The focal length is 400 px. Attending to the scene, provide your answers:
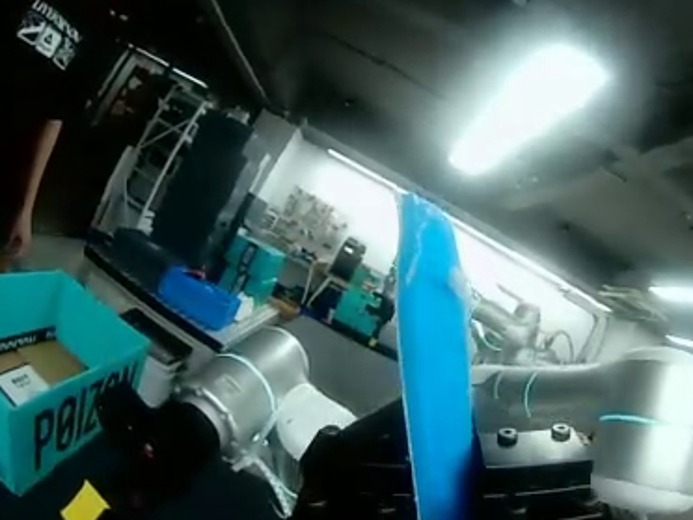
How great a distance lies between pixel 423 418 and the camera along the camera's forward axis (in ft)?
0.26

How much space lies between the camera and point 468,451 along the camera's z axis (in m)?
0.08

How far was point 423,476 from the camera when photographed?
79 mm

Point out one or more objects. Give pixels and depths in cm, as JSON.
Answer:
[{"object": "insole", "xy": [438, 424], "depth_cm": 8.0}]

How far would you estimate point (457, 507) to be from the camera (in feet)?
0.25

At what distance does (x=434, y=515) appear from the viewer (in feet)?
0.25
